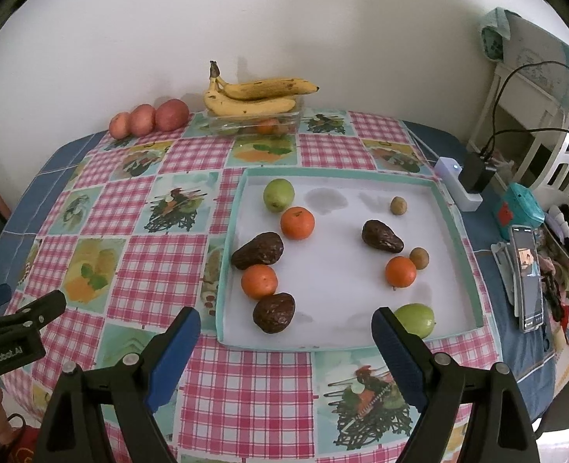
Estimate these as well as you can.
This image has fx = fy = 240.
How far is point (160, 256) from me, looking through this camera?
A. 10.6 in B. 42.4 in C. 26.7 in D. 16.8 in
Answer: A.
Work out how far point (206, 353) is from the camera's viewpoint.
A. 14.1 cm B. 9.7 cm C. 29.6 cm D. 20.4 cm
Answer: D.
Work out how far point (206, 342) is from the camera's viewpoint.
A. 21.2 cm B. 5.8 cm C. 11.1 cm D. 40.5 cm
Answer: A.
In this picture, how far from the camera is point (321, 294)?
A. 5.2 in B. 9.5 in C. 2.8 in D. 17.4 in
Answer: B.
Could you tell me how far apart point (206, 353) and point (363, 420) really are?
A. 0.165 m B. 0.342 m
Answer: A.
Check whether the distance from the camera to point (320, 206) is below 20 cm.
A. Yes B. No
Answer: B.
